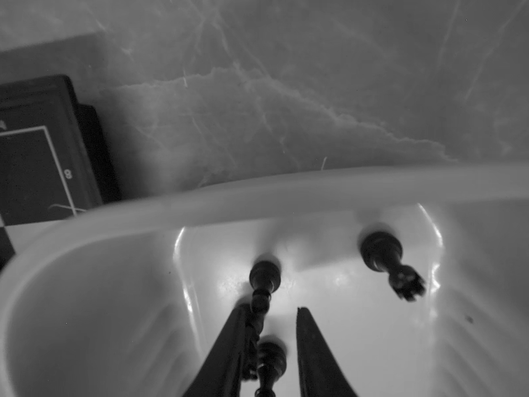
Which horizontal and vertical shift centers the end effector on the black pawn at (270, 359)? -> 0.1 inches right and 1.6 inches down
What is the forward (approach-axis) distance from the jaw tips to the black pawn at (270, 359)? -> around 0.3 inches
